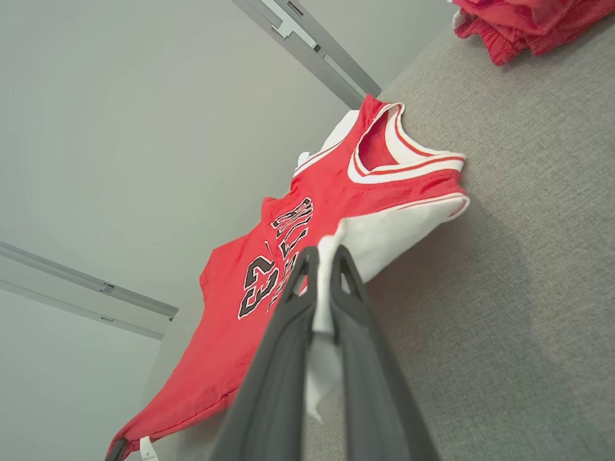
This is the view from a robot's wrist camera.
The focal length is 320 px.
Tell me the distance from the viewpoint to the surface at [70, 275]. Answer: 106.6 cm
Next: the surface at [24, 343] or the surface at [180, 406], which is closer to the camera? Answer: the surface at [180, 406]
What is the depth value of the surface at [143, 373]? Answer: 102.0 cm
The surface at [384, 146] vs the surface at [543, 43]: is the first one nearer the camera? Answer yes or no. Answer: no
